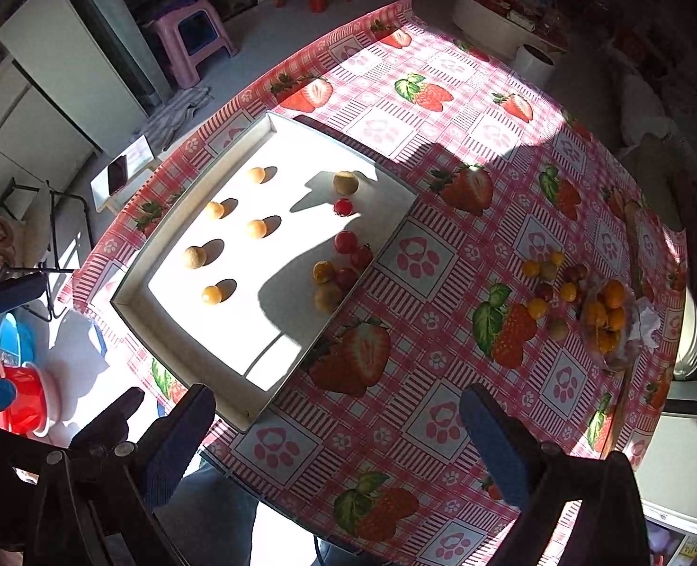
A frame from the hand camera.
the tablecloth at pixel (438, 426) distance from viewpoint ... 262 millimetres
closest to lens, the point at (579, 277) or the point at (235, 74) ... the point at (579, 277)
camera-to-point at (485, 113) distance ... 361 millimetres
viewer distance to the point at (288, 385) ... 267 millimetres
